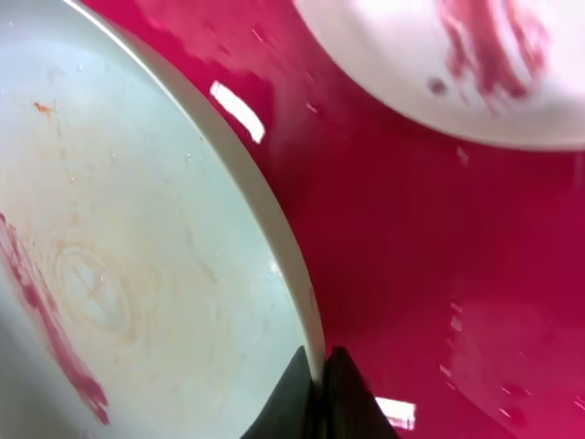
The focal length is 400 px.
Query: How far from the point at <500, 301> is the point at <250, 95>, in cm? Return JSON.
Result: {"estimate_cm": 14.0}
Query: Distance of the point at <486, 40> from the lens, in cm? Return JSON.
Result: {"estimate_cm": 12.9}
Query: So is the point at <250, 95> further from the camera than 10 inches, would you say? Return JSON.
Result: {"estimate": false}
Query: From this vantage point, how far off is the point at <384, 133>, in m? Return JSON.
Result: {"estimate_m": 0.157}
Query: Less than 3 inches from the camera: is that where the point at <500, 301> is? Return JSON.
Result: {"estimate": false}
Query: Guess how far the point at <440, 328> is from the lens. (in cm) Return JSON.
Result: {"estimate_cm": 15.5}
